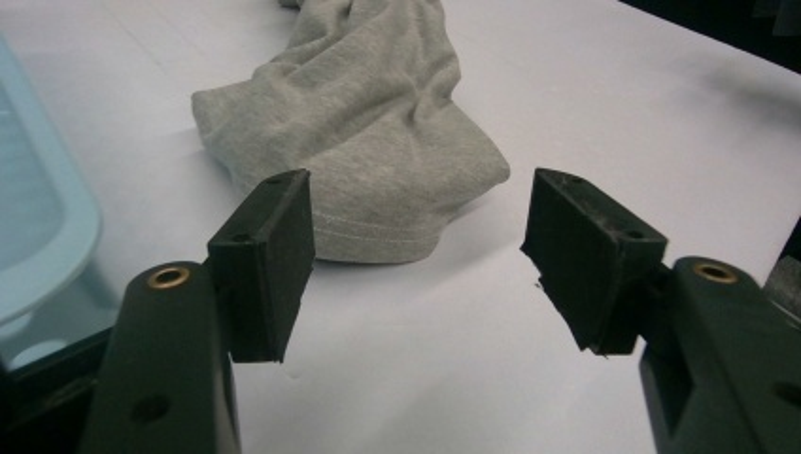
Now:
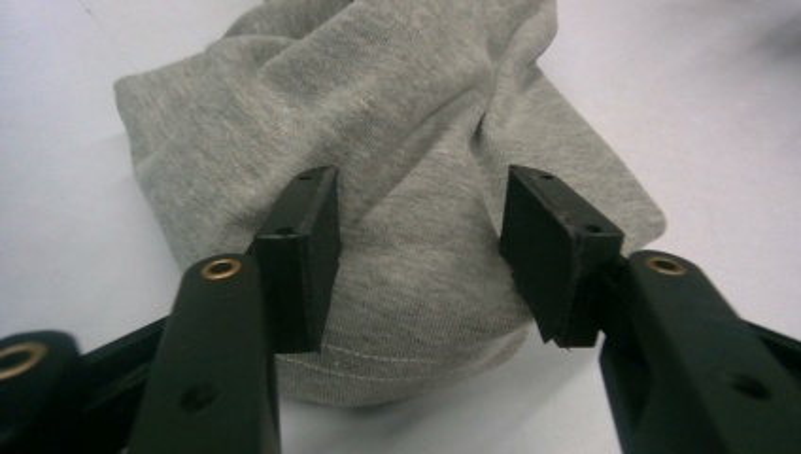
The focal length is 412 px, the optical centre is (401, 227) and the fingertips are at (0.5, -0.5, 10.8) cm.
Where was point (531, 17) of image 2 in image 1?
[443, 69]
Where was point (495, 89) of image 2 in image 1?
[420, 100]
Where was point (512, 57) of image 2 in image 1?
[431, 85]
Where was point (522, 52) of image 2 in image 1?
[437, 84]
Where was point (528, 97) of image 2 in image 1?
[442, 111]
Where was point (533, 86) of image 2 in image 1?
[446, 106]
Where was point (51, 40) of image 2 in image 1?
[132, 78]
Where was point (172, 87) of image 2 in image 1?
[228, 96]
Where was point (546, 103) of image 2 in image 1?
[453, 114]
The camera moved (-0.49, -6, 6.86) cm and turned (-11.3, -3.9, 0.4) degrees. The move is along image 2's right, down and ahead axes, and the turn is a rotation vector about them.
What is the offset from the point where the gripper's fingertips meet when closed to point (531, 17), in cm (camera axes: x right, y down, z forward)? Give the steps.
Match in image 1: (443, 69)
Lens distortion: small
With the camera's turn undone = (443, 69) rotated by (11.3, 3.9, -0.4) degrees = (476, -36)
Shift in x = 476 - 531 = -55 px
Pixels from centre = 476 - 401 = 75 px
Depth = (focal length * move right - pixels from centre * move ahead) / shift = (412 * (-0.49) - 75 * 6.86) / (-55) = (-201.88 - 514.5) / (-55) = -716.38 / (-55) = 13.0 cm
Right of the camera = (x - centre x) * depth / focal length = (531 - 401) * 13.0 / 412 = 4.1 cm
Down from the camera = (y - centre y) * depth / focal length = (17 - 227) * 13.0 / 412 = -6.6 cm
Offset = (right, down, depth) - fingertips = (4.1, -6.6, 13.0) - (0.5, -0.5, 10.8) = (3.6, -6.1, 2.2) cm
If I closed now, would that point be between the fingertips? no
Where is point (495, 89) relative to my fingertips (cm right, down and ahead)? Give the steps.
Match in image 1: (420, 100)
Lens distortion: small
With the camera's turn undone = (420, 100) rotated by (11.3, 3.9, -0.4) degrees = (450, 3)
Shift in y = 3 - 89 = -86 px
Pixels from centre = 3 - 227 = -224 px
Depth = (focal length * move down - pixels from centre * move ahead) / shift = (412 * (-6) - (-224) * 6.86) / (-86) = (-2472 - (-1536.64)) / (-86) = -935.36 / (-86) = 10.9 cm
Right of the camera = (x - centre x) * depth / focal length = (495 - 401) * 10.9 / 412 = 2.5 cm
Down from the camera = (y - centre y) * depth / focal length = (89 - 227) * 10.9 / 412 = -3.7 cm
Offset = (right, down, depth) - fingertips = (2.5, -3.7, 10.9) - (0.5, -0.5, 10.8) = (2.0, -3.2, 0.1) cm
If I closed now, would that point be between the fingertips? no
